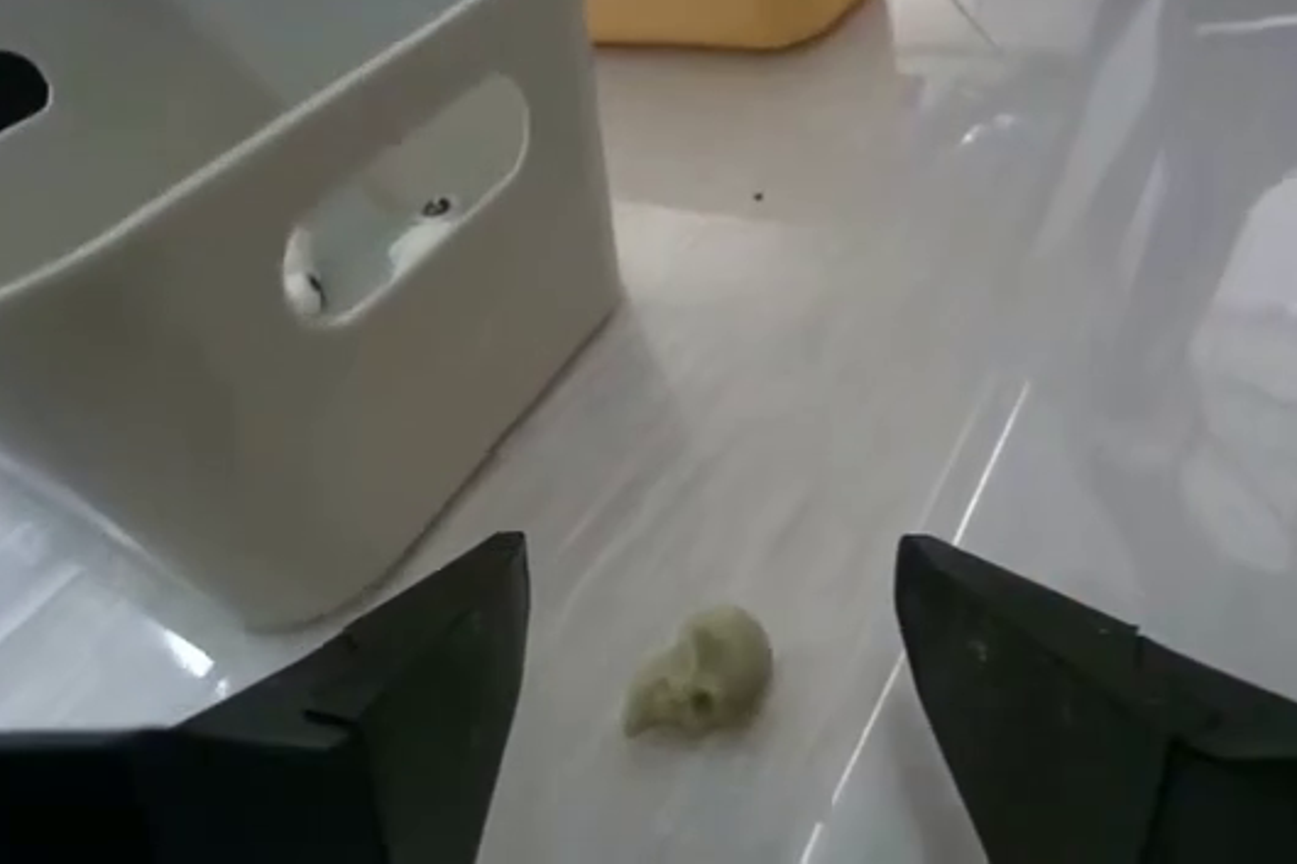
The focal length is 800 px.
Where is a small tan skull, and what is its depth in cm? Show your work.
Position in the image: (703, 669)
Opposite edges: (637, 673), (772, 673)
Apparent span = 772 - 637 = 135 px
Real span ≈ 2.1 cm
Depth = focal length × real span / apparent span = 800 × 2.1 / 135 = 12.4 cm
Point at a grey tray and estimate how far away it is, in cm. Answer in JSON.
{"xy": [223, 351], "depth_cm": 10.7}
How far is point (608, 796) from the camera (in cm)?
11.7
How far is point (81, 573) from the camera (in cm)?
17.2
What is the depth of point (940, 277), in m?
0.180
